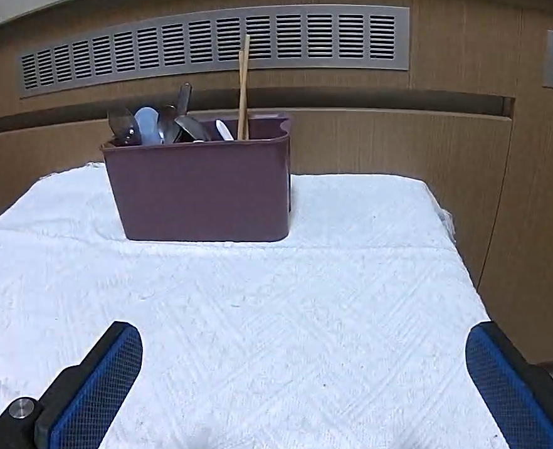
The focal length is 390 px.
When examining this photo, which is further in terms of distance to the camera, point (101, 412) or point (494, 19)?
point (494, 19)

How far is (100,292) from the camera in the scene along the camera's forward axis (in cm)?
32.3

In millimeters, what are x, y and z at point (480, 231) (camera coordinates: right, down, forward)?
(304, 12, 522)

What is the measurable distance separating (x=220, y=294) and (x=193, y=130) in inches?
6.62

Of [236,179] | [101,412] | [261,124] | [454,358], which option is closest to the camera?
[101,412]

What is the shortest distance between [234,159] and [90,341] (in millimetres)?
200

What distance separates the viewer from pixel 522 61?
39.5 centimetres

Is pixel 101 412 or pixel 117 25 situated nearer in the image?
pixel 101 412

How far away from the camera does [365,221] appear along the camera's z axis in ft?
1.331

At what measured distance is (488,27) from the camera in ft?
1.260

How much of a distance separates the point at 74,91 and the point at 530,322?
2.887 feet

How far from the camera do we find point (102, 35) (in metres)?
0.455

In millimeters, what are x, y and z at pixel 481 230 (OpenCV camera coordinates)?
(306, 11, 521)

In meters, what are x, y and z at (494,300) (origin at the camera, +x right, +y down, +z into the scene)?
(0.374, 0.136, 0.584)

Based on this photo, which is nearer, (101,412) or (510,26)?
(101,412)

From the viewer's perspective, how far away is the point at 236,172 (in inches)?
13.76

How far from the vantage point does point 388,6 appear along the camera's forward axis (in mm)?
396

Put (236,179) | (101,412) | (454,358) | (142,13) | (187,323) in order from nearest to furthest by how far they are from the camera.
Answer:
(101,412), (454,358), (187,323), (236,179), (142,13)

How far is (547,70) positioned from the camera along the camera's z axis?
391 millimetres

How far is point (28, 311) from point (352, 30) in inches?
18.25

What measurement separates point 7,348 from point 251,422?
21.8cm

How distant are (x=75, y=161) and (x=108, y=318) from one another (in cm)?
37.3

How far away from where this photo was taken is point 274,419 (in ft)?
0.697
